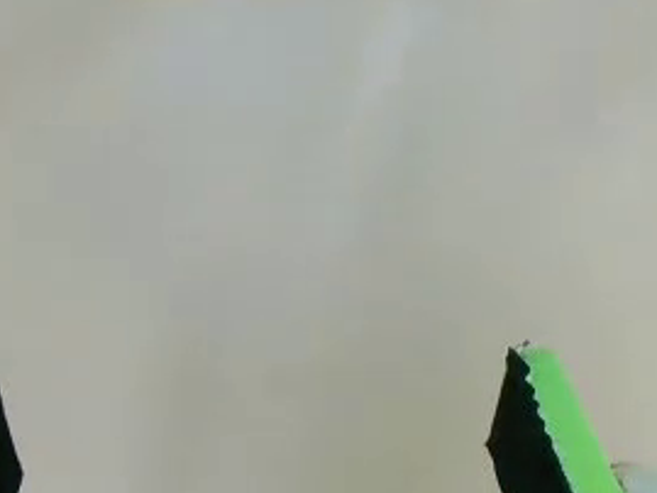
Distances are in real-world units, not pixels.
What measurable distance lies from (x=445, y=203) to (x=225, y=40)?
0.384 ft

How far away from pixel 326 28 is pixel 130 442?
202 mm

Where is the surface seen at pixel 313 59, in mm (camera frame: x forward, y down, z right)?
(371, -79, -5)

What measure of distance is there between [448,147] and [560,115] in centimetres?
5.1

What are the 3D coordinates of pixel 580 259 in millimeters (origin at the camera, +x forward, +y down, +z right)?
(373, 7, 109)

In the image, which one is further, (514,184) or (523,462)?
(514,184)

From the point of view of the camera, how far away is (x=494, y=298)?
0.376 m

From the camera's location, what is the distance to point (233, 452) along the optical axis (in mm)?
384

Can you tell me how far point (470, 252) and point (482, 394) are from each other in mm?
62

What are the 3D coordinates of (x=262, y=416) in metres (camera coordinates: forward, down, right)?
(0.383, 0.074, -0.028)

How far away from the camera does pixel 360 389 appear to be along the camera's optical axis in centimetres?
38.0

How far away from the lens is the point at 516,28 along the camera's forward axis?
367mm

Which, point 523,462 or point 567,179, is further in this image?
point 567,179

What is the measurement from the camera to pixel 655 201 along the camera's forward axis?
370 mm

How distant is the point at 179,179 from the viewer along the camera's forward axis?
0.377m

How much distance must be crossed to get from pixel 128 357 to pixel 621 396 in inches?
8.62

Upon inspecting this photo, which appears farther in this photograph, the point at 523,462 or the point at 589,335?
the point at 589,335

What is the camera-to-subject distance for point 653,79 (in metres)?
0.367

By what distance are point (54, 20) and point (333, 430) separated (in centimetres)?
22.0

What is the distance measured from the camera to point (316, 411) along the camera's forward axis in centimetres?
38.2

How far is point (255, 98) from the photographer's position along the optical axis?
37.3 cm
